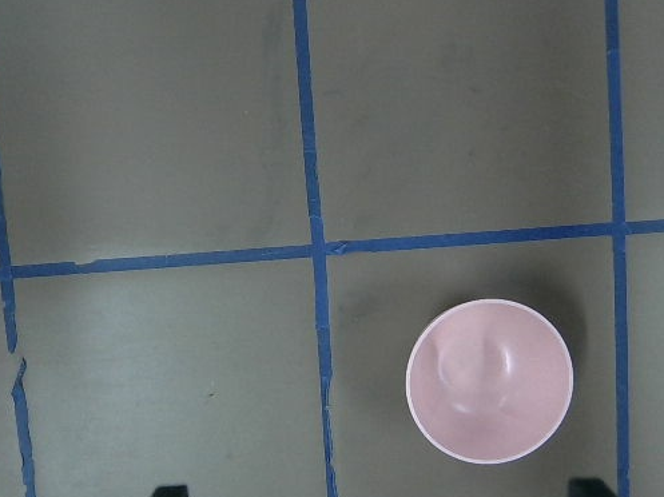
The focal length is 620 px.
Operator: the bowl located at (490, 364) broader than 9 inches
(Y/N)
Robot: N
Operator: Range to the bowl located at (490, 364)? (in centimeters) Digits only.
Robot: 48.0
